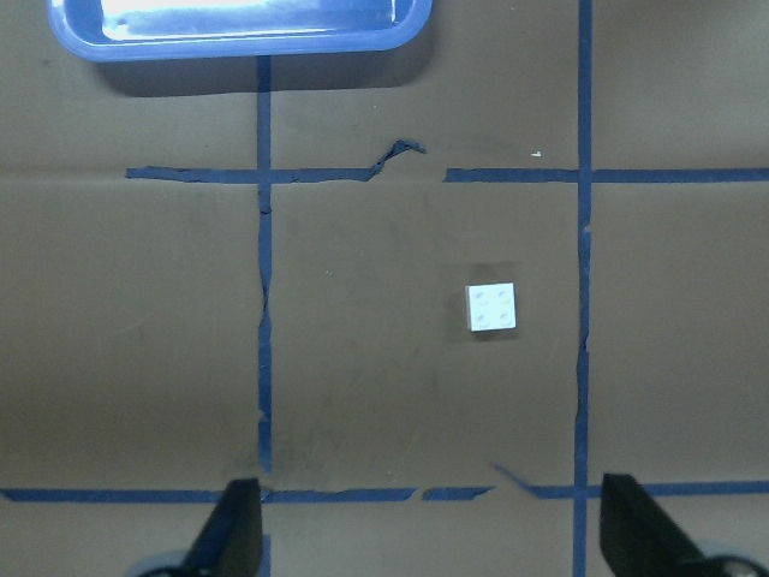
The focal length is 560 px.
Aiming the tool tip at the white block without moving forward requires 6.0 cm to the right and 2.2 cm up.
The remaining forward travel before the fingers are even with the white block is 24.1 cm.
